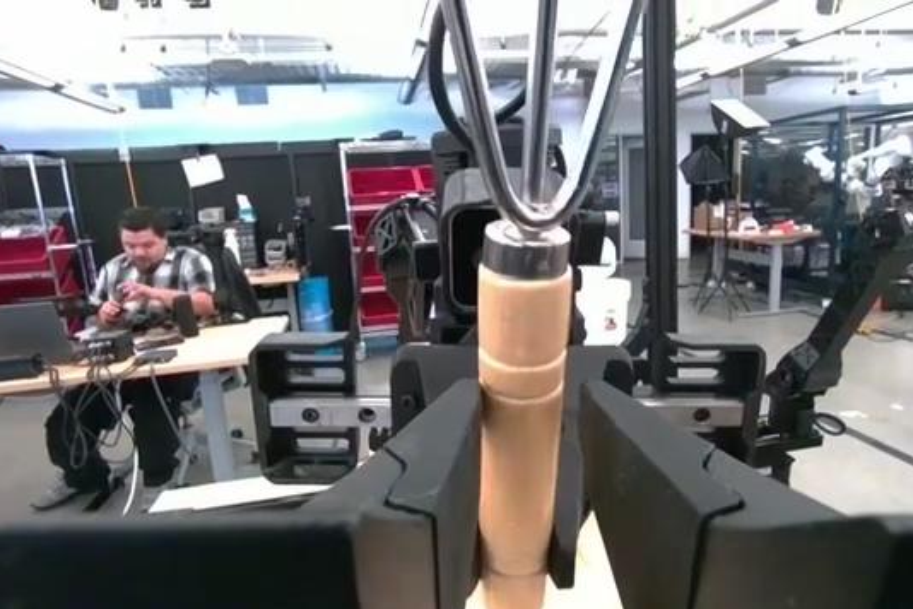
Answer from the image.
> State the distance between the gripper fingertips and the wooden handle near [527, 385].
0.9 cm.
